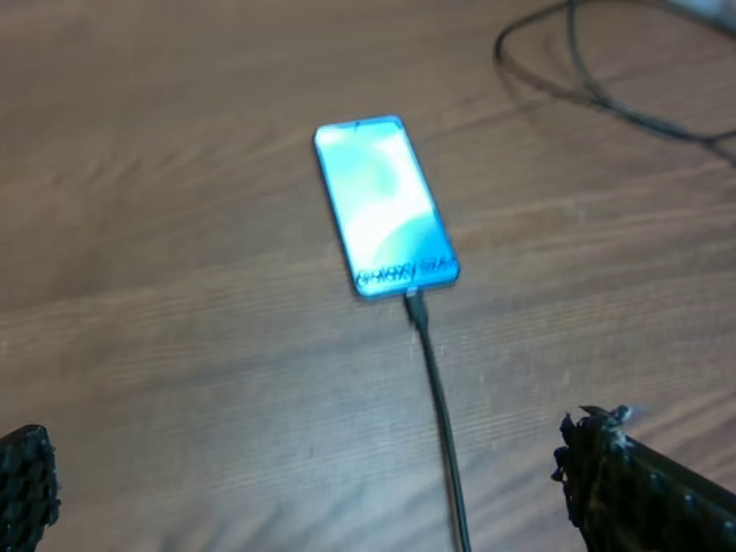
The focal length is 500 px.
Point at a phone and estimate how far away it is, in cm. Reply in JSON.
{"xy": [404, 261], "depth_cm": 34.9}
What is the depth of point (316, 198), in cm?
38.7
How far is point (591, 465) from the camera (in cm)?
8.8
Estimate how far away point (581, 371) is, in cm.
31.7
